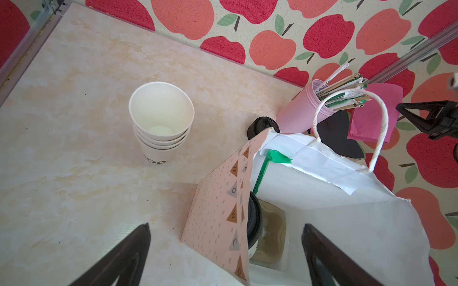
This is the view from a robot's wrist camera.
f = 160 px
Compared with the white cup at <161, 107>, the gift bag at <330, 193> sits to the right in the photo.
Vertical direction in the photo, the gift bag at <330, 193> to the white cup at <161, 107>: up.
